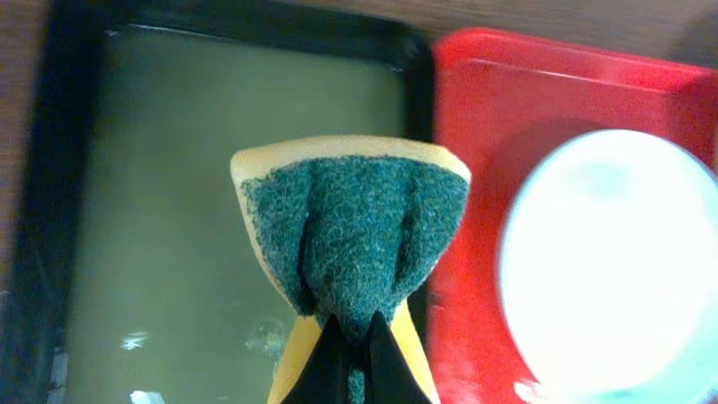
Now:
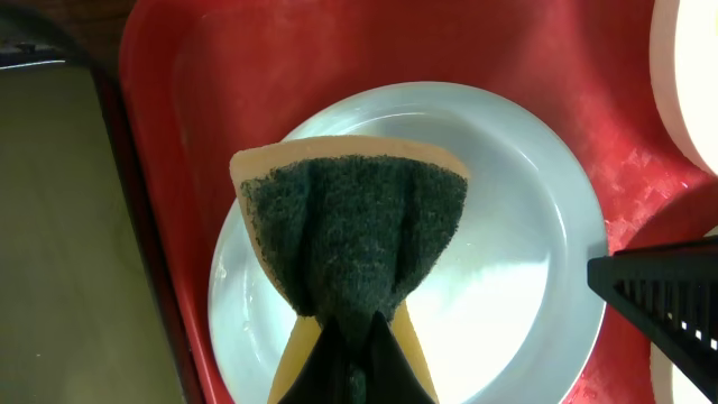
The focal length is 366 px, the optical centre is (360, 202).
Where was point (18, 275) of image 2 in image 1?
hidden
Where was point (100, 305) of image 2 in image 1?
hidden
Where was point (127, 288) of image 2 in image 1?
hidden
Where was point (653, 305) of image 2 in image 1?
moved
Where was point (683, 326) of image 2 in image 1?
out of view
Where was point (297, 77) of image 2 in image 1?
[503, 112]
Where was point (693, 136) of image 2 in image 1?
out of view
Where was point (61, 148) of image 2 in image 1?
[359, 112]
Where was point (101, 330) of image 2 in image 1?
hidden
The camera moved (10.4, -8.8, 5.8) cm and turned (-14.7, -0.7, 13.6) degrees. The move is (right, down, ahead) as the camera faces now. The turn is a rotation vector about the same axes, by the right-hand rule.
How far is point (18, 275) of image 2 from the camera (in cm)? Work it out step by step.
In image 1: hidden, so can't triangulate
Depth by eye ≈ 14.9 cm
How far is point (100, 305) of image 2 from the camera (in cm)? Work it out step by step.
In image 1: hidden, so can't triangulate
Depth by eye ≈ 15.6 cm
